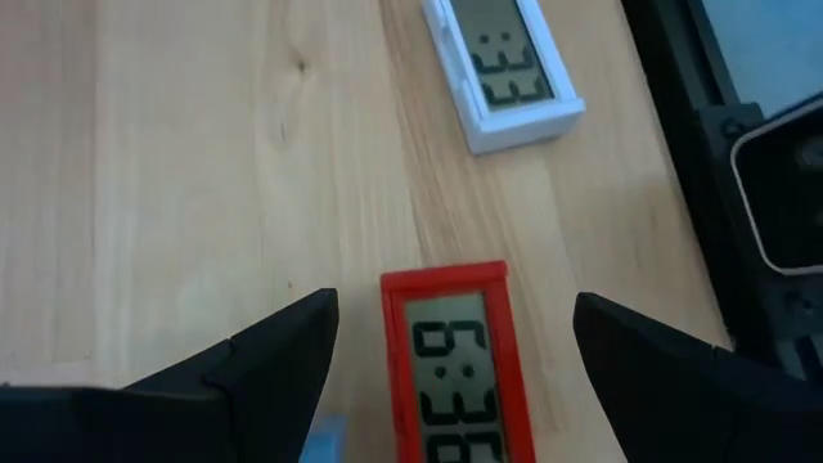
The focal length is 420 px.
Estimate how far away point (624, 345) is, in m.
0.084
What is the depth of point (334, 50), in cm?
14.4
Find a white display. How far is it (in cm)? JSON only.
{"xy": [507, 64], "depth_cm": 13.3}
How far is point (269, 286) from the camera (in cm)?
12.3
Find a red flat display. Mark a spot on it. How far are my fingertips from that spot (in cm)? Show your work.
Where the fingertips would meet: at (453, 308), depth ≈ 11.0 cm
Red flat display: at (453, 367), depth ≈ 11.0 cm
Ahead = object depth - fingertip depth = 11.0 - 11.0 = 0.0 cm
Right of the fingertips ≈ 0.0 cm
Down from the fingertips ≈ 1.6 cm
Distance = √(ahead² + right² + down²) = √(0.0² + 0.0² + 1.6²) = 1.6 cm
